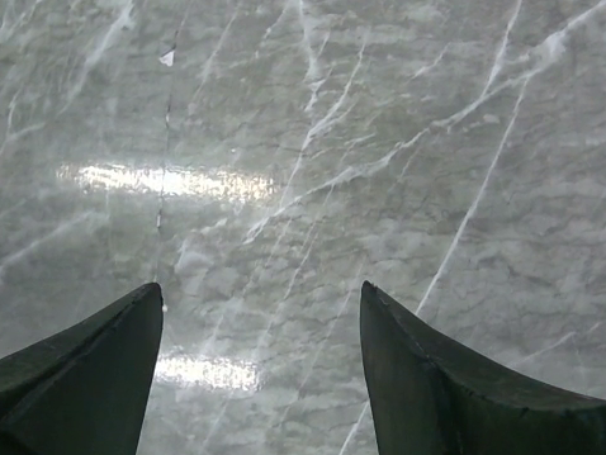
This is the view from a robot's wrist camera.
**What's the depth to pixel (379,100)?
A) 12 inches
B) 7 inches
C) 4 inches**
A)

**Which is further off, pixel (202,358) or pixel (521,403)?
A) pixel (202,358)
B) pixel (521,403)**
A)

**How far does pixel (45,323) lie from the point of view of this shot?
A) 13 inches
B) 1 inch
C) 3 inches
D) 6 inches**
A)

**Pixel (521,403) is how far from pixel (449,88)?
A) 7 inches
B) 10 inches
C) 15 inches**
B)

